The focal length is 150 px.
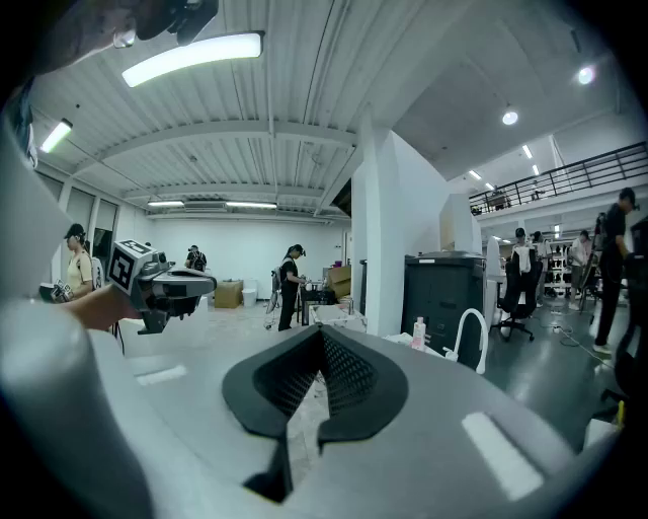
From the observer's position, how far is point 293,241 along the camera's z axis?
4.59 meters

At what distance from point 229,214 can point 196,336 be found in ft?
10.90

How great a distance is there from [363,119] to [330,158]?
964 mm

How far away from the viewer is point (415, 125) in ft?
8.48

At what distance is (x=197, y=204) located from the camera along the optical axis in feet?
10.94

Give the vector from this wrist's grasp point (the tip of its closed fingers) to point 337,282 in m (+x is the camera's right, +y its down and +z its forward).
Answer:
(0.244, 0.387, 2.248)

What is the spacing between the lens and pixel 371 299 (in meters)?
1.23

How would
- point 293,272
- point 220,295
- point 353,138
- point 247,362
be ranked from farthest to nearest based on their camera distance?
1. point 220,295
2. point 293,272
3. point 353,138
4. point 247,362

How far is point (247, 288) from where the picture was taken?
4.25 meters

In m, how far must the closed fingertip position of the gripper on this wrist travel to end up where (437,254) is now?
1.22

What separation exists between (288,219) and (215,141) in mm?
2921

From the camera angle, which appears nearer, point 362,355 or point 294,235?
point 362,355

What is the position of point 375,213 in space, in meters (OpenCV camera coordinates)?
(0.441, -0.341, 1.221)

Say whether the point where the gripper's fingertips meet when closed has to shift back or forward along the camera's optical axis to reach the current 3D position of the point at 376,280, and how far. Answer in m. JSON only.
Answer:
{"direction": "forward", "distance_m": 1.072}

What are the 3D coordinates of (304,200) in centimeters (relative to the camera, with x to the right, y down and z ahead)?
(-47.9, -142.0, 389.4)

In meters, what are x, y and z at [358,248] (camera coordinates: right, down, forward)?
(0.495, -0.071, 2.041)

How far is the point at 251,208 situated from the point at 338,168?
3.17 m

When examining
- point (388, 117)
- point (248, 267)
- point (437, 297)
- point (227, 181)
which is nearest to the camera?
point (437, 297)

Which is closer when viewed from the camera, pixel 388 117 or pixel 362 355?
pixel 362 355

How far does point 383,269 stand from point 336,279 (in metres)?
1.30

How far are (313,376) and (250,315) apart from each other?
3.71m

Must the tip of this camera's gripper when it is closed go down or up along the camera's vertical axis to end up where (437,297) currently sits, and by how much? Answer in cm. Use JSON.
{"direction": "down", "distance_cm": 25.4}

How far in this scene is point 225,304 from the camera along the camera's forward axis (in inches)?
136.19

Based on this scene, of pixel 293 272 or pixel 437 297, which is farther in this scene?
pixel 293 272

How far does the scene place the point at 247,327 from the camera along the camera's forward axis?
8.446 ft

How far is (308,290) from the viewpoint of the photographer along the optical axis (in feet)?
7.26

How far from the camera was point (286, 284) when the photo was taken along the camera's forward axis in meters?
2.17
